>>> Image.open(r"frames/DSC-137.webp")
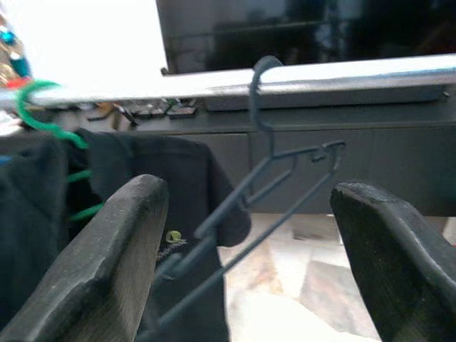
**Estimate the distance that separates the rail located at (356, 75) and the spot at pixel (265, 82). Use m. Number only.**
0.076

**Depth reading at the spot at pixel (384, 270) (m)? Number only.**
0.072

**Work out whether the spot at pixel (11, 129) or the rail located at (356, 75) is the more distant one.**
spot at pixel (11, 129)

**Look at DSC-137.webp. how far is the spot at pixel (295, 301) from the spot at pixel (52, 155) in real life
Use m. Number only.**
0.911

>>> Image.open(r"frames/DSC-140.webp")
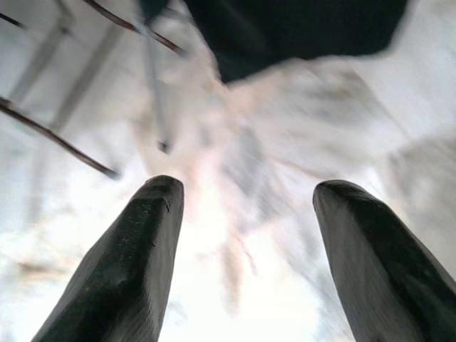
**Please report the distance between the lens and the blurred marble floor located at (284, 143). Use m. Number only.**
0.794

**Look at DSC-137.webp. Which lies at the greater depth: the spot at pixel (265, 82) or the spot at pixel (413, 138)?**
spot at pixel (413, 138)

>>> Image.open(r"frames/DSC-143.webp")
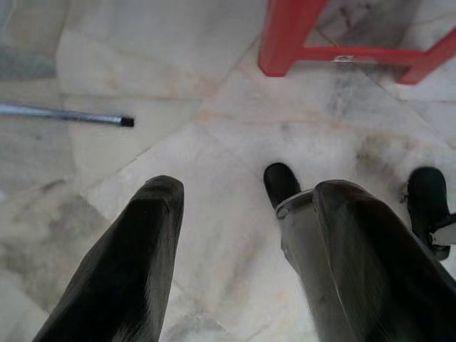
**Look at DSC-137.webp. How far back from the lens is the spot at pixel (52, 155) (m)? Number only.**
0.298

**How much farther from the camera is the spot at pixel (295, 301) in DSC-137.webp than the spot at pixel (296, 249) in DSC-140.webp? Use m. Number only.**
0.294

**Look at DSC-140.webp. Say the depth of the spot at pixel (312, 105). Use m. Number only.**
0.811

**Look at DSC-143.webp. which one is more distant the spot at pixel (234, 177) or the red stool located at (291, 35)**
spot at pixel (234, 177)

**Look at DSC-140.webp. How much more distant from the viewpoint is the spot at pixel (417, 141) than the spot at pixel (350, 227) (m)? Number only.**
0.650

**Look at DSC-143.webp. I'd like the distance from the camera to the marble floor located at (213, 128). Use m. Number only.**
0.653

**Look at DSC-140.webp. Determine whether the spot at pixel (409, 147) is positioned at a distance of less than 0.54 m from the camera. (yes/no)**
No

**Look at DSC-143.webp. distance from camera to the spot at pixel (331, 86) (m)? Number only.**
0.625

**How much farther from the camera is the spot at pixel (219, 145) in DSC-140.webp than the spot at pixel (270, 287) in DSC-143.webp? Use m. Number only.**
0.170

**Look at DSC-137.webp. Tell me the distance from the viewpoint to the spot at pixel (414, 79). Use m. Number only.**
0.237

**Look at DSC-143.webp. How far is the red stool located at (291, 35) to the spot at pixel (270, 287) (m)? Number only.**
0.523

